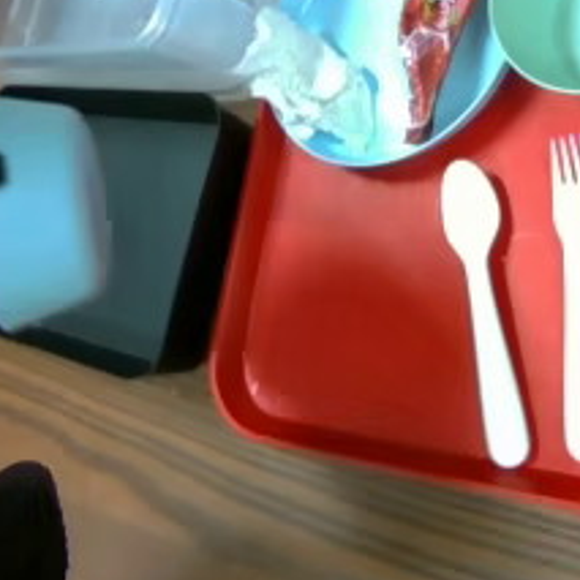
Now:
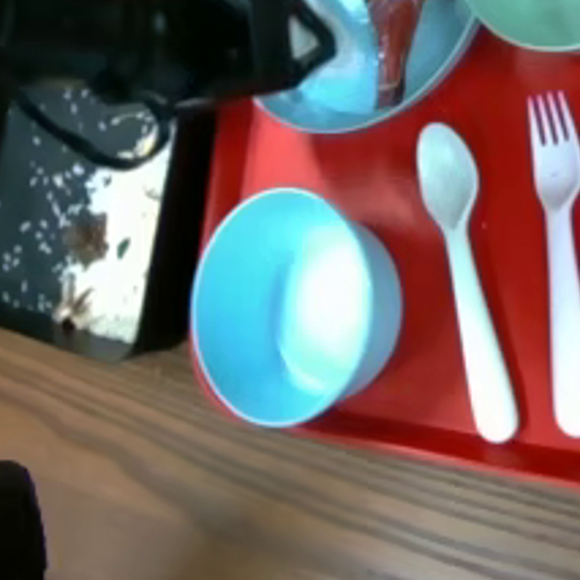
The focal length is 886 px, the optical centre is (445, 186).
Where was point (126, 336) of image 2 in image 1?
[149, 355]
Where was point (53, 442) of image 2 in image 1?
[63, 461]
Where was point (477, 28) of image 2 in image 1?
[506, 72]
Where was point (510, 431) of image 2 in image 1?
[521, 456]
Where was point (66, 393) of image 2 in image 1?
[81, 413]
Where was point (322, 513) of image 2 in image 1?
[331, 535]
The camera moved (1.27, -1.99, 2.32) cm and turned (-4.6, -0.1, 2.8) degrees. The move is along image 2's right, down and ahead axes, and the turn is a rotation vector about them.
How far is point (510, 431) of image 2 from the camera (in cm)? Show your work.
Match in image 1: (521, 456)
Lens distortion: small
Corrected for the turn = (521, 456) rotated by (4.6, 0.1, -2.8) degrees = (532, 376)
Shift in y = 376 - 431 = -55 px
Pixels from centre = 376 - 186 = 190 px
Depth = (focal length * move down - pixels from centre * move ahead) / shift = (886 * (-1.99) - 190 * 2.32) / (-55) = (-1763.14 - 440.8) / (-55) = -2203.94 / (-55) = 40.1 cm
